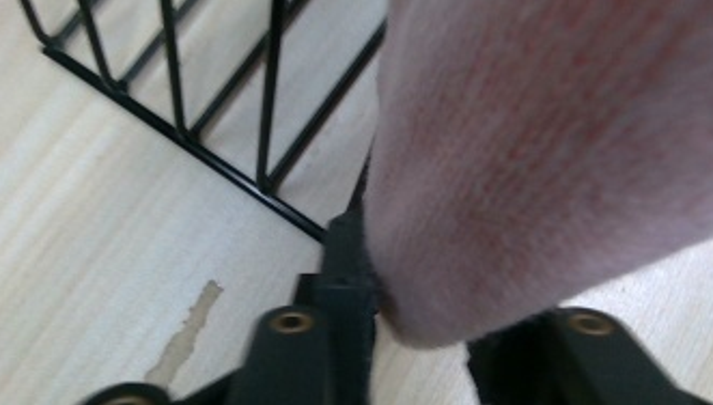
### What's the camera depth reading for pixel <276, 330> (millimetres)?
71 millimetres

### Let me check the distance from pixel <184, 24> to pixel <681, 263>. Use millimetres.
193 millimetres

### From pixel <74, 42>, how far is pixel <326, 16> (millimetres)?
92 millimetres

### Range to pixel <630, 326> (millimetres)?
148 millimetres

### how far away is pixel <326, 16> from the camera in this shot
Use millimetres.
173 millimetres

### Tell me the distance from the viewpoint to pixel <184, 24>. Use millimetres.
174 millimetres

